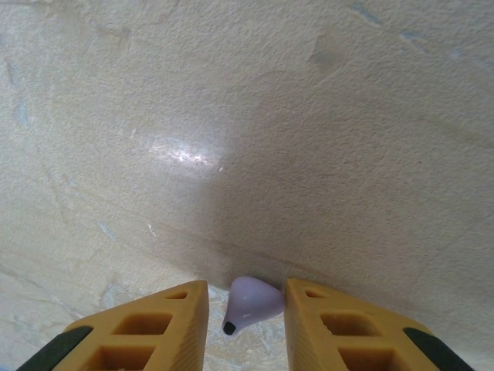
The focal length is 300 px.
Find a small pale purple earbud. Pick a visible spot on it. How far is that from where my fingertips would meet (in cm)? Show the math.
Where the fingertips would meet: pixel (247, 293), depth ≈ 9.4 cm
Small pale purple earbud: pixel (255, 301), depth ≈ 8.5 cm
Ahead = object depth − fingertip depth = 8.5 − 9.4 = -0.9 cm
Right of the fingertips ≈ 0.2 cm
Down from the fingertips ≈ -0.1 cm
Distance = √(ahead² + right² + down²) = √((-0.9)² + 0.2² + (-0.1)²) = 0.9 cm
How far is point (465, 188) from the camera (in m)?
0.064
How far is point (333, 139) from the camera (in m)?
0.067
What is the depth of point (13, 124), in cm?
9.4
